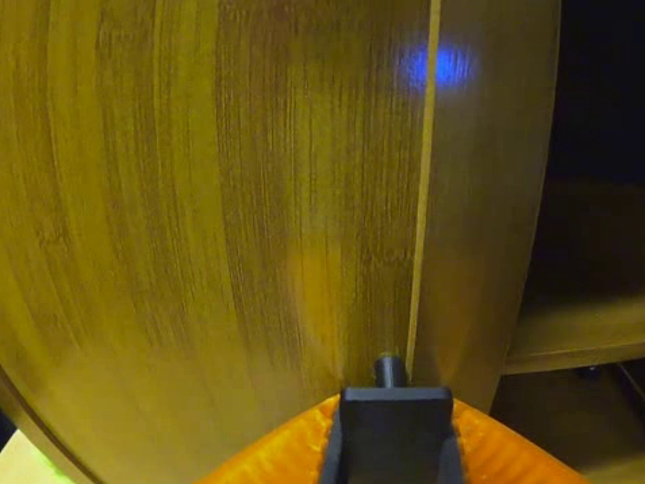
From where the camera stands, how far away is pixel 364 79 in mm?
88

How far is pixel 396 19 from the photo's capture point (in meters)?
0.080

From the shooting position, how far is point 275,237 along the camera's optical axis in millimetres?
107

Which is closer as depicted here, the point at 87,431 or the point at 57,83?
the point at 57,83

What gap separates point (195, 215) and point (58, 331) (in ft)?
0.278

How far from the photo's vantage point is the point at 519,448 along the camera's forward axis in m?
0.090

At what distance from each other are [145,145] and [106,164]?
0.014m

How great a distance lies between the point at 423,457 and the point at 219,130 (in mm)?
109

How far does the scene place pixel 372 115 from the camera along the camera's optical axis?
9.2 cm

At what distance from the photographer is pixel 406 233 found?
0.104 meters

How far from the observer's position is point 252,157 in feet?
0.322

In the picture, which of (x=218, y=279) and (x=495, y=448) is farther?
(x=218, y=279)

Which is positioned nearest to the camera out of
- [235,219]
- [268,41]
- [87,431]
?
[268,41]

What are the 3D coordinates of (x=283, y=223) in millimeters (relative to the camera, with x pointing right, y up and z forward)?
(-10, 5, 105)

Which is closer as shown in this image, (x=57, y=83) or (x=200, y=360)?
(x=57, y=83)

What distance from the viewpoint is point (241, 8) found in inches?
3.20

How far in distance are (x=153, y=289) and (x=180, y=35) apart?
3.06 inches

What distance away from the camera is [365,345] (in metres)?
0.121

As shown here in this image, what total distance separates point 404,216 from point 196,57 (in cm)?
6.6

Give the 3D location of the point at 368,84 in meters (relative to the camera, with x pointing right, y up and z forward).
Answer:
(0.009, 0.039, 0.088)

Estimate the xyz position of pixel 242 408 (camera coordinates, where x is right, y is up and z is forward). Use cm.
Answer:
(-3.0, -6.6, 14.1)

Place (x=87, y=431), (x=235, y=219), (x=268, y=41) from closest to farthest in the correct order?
1. (x=268, y=41)
2. (x=235, y=219)
3. (x=87, y=431)

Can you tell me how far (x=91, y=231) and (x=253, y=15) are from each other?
0.079 metres
